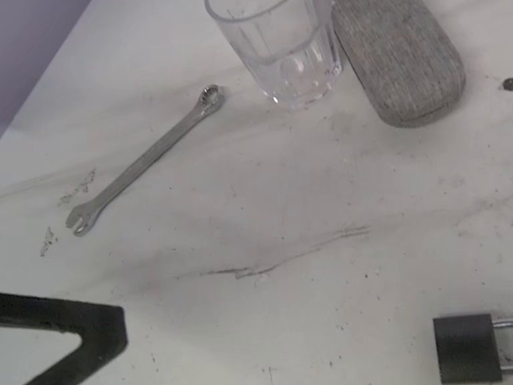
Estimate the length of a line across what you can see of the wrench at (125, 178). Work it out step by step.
Actual size: about 17.9 cm
Opposite edges: (71, 229), (222, 88)
Size in pixels = sqrt((222 - 71)^2 + (229 - 88)^2) = 207 px
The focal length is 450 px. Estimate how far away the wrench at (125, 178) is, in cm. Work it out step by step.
Distance from the camera = focal length * actual size / size in pixels = 450 * 17.9 / 207 = 38.9 cm
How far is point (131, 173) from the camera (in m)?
0.40
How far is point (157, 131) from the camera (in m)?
0.41
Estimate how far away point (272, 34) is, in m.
0.29
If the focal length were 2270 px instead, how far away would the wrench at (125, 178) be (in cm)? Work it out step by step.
Distance from the camera = focal length * actual size / size in pixels = 2270 * 17.9 / 207 = 196.3 cm
